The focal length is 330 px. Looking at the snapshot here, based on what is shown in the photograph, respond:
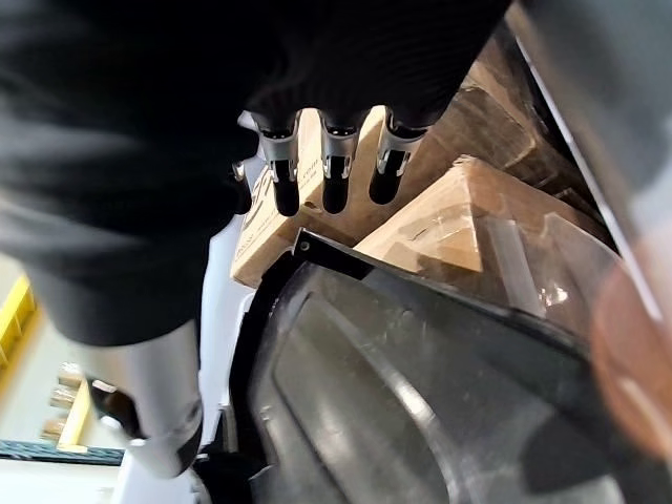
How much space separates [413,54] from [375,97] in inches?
0.56

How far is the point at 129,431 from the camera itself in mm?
64

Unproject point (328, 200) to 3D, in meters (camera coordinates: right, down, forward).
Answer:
(0.004, -0.037, 0.179)

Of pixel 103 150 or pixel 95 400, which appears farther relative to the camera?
pixel 95 400

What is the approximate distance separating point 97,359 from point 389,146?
121 millimetres

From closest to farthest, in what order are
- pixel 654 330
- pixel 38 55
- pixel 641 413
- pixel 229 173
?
pixel 38 55, pixel 229 173, pixel 641 413, pixel 654 330

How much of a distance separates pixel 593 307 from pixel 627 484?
0.192 feet

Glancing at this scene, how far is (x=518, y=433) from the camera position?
9.4cm

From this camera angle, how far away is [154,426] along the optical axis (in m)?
0.066

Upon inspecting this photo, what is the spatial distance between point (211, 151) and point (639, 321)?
14.0 centimetres

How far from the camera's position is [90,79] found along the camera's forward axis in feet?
0.120

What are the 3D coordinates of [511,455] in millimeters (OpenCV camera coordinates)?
(54, 53, 93)

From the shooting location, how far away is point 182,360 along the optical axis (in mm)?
63

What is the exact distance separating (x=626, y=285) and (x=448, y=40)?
114 mm

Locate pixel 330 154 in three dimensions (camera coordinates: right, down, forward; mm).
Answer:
(4, -51, 146)

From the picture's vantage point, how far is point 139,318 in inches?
2.12

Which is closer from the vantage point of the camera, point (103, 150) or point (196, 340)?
point (103, 150)

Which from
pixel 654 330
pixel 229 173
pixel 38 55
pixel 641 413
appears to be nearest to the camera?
pixel 38 55

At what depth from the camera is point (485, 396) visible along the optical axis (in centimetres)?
10.5

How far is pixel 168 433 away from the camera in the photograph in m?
0.069

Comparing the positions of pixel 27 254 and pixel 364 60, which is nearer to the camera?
pixel 27 254

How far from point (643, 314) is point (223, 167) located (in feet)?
0.460

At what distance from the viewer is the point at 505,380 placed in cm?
10.2
